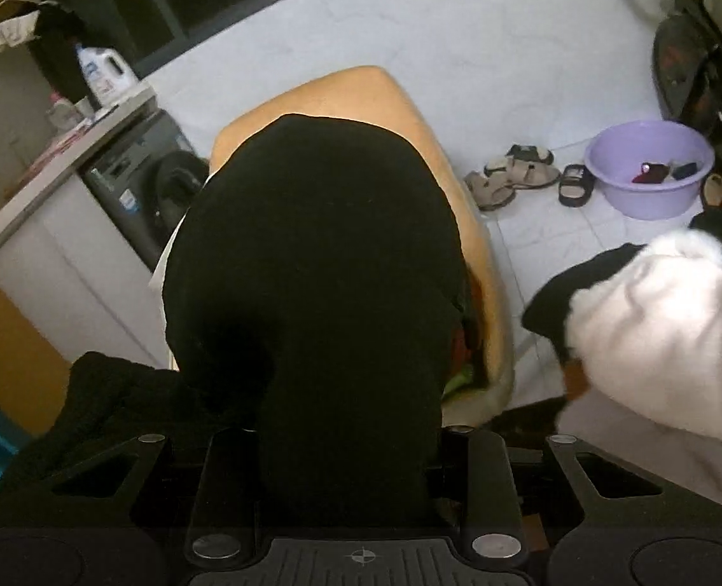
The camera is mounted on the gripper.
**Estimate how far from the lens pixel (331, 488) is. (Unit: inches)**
3.0 inches.

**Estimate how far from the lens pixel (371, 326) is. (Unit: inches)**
3.3 inches.

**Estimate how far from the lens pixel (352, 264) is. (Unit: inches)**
3.4 inches.

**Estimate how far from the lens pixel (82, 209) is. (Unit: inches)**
51.4 inches.

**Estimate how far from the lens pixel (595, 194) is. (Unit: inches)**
60.2 inches.

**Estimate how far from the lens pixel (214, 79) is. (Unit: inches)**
71.4 inches.

